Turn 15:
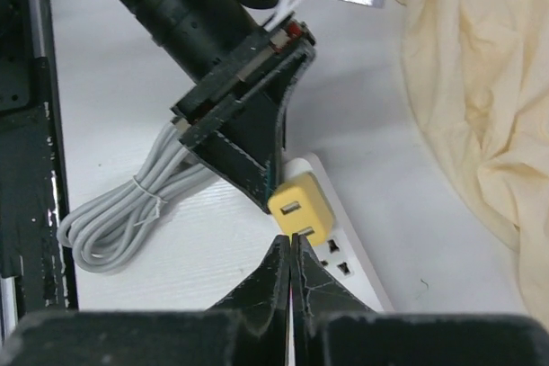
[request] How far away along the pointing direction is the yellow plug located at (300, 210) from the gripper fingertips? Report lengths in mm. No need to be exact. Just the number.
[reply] 64
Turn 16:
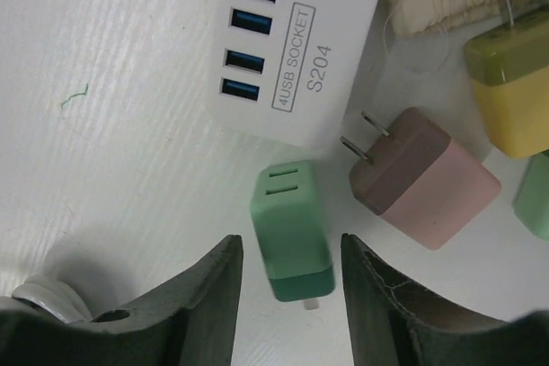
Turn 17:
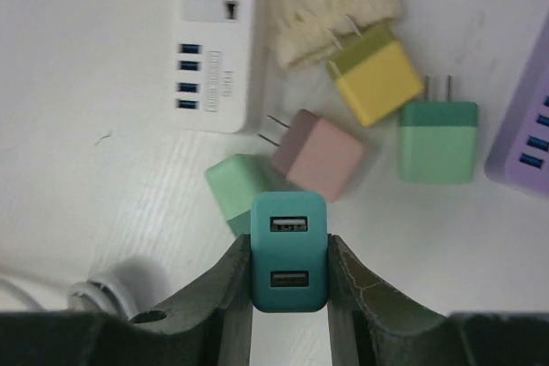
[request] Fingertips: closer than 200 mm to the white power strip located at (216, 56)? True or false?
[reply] true
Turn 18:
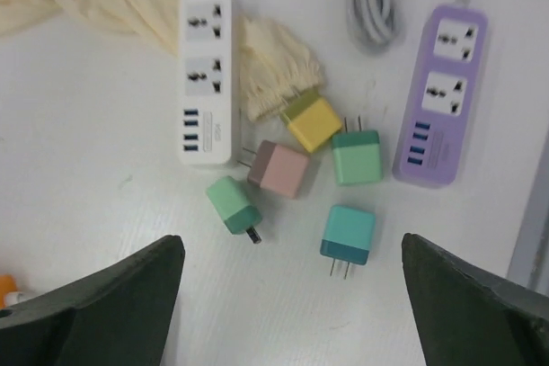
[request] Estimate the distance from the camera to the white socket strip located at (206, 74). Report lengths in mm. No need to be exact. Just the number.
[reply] 340
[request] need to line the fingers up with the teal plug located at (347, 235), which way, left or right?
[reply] right
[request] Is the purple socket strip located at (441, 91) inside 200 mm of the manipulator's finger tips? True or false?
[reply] false
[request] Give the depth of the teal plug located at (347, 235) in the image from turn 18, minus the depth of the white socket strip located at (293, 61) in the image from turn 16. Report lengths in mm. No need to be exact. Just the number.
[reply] 207
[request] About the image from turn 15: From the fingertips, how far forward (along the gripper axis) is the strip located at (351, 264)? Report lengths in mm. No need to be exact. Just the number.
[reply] 65
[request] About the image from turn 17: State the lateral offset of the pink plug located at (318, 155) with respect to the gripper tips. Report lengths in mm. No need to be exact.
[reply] 15 right
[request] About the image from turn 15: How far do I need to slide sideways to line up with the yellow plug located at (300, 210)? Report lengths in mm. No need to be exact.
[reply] 5 right
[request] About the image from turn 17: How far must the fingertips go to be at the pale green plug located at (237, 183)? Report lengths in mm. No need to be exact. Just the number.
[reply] 79
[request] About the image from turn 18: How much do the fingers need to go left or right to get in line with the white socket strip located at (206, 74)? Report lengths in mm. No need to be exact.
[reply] 76 left
